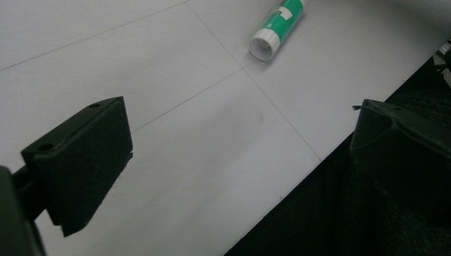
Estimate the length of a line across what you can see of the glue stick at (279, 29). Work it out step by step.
Real span ≈ 2.3 cm
Endpoints: (267, 19), (287, 35)
Span in pixels = √((287 - 267)² + (35 - 19)²) = 26 px
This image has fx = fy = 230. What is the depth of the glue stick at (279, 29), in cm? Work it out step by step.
Depth = focal length × real span / span in pixels = 230 × 2.3 / 26 = 20.3 cm
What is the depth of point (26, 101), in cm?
16.2
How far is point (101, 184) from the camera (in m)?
0.07
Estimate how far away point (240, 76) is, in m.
0.21
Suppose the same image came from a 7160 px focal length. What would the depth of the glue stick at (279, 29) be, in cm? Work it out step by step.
Depth = focal length × real span / span in pixels = 7160 × 2.3 / 26 = 633.4 cm
